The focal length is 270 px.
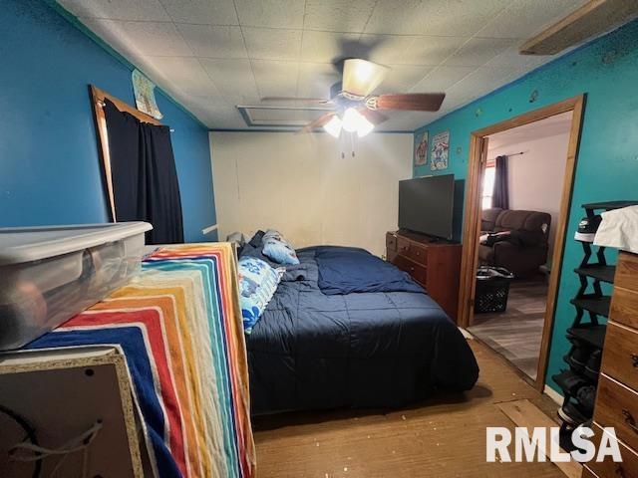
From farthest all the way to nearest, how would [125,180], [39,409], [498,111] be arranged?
[498,111] → [125,180] → [39,409]

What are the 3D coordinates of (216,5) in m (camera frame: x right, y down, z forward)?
(-0.47, -1.08, 1.25)

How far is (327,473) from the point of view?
1390 millimetres

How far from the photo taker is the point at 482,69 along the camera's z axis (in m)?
1.93

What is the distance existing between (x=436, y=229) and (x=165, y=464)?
3045 millimetres

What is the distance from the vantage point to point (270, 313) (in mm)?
1755

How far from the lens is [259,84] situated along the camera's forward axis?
2160 millimetres

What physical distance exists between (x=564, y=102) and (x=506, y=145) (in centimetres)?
360

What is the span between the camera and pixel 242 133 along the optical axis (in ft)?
12.1

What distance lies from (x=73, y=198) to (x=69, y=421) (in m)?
1.31

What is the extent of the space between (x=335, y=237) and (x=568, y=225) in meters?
2.69

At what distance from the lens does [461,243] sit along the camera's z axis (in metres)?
2.88

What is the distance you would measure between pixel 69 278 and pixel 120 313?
0.37 ft

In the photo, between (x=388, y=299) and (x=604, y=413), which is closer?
(x=604, y=413)

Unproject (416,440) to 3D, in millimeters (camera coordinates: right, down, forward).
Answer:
(562, 1167, 1556)

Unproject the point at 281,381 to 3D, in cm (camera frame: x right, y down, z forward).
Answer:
(-23, 87, 164)

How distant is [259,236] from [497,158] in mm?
4812

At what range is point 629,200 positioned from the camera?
4.63 ft

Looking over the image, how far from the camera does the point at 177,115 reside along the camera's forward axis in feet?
8.57

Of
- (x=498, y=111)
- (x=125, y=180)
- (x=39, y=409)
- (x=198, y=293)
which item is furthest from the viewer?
(x=498, y=111)

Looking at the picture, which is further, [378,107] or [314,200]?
[314,200]

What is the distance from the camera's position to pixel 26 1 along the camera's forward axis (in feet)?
3.54
